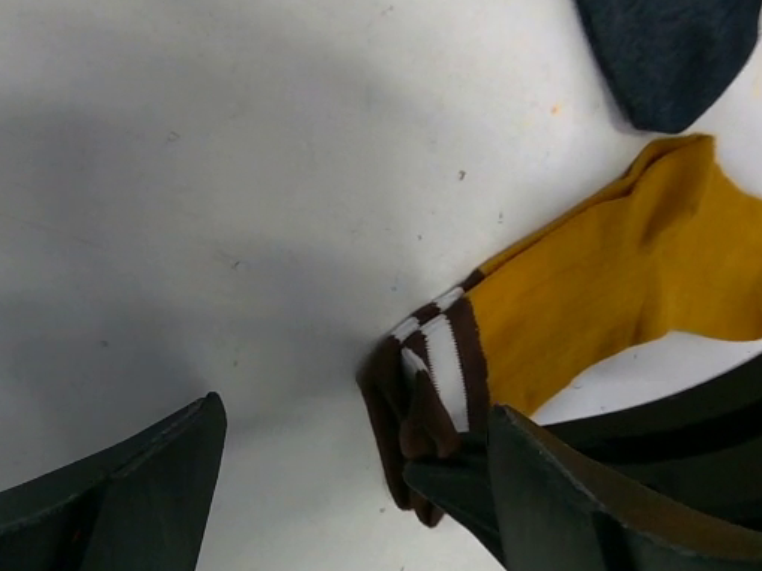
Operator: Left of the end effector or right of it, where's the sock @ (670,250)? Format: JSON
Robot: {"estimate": "right"}
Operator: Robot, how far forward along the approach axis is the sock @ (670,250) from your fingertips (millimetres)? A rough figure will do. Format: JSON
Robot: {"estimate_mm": 117}
